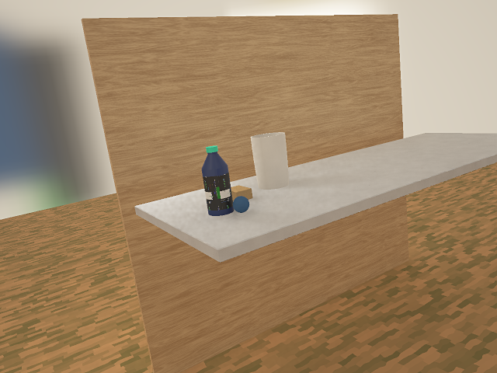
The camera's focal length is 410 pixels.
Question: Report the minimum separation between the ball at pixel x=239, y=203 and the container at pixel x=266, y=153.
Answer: 21.0 centimetres

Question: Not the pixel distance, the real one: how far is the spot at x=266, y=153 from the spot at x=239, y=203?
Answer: 26.2 centimetres

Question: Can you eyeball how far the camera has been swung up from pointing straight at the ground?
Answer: 78 deg

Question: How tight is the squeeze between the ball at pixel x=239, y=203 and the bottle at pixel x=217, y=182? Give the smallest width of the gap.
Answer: 0.7 centimetres

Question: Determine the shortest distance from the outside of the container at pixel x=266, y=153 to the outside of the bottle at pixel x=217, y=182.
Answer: 19.4 centimetres

